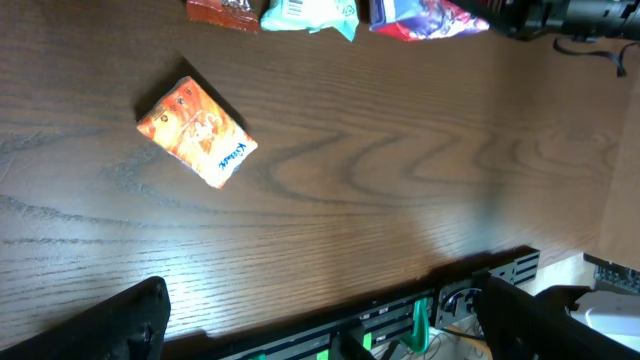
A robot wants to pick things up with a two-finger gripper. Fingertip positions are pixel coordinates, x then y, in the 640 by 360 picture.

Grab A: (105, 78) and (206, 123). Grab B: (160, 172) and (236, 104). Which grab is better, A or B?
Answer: B

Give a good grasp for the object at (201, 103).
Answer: [[164, 168], [225, 102]]

